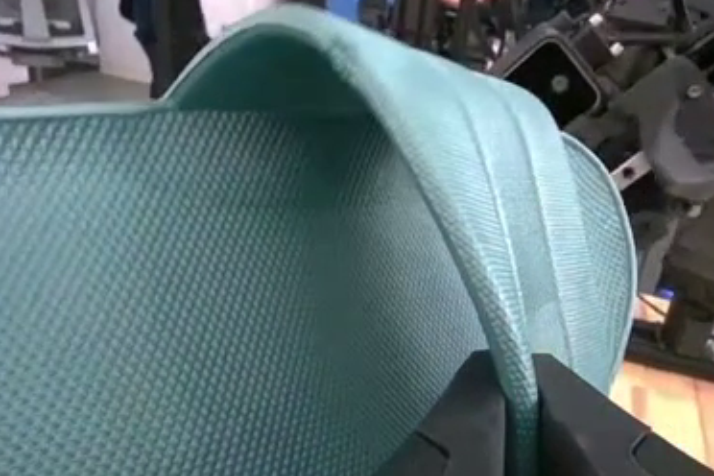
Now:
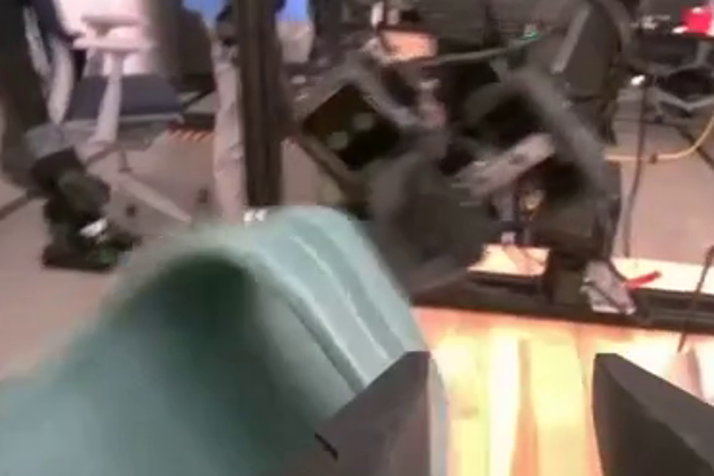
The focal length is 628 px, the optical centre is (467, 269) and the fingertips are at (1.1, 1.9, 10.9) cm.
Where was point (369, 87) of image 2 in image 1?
[569, 48]
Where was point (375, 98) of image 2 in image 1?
[574, 58]
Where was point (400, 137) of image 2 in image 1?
[598, 97]
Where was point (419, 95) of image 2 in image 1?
[608, 64]
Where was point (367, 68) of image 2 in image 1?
[563, 33]
